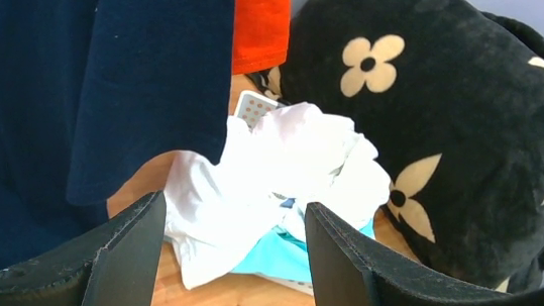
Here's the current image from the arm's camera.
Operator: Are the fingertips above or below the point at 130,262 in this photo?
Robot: above
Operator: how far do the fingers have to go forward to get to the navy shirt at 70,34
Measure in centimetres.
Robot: 15.4 centimetres
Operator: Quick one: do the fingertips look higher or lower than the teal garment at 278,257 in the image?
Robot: higher
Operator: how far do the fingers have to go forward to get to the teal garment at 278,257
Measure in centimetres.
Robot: 12.0 centimetres
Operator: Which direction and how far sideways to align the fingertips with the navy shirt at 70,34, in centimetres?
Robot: 11.7 centimetres left
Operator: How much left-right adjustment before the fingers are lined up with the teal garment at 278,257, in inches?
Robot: 1.8 inches right
